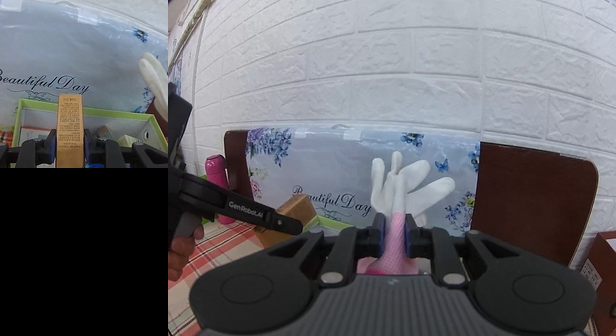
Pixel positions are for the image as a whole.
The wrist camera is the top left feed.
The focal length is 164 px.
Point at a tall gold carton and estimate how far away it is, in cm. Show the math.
Position in the image: (70, 129)
Opposite edges: (56, 135), (83, 136)
Size in the image = sqrt((83 - 56)^2 + (136 - 135)^2) = 27 px
Physical size: about 2.2 cm
Depth = focal length * physical size / size in the image = 164 * 2.2 / 27 = 13.4 cm
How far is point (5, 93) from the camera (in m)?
0.266
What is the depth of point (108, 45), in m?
0.239
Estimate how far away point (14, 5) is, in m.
0.188
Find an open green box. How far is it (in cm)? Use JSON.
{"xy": [158, 131], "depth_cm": 29.7}
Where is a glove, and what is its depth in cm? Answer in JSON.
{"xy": [161, 87], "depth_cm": 17.2}
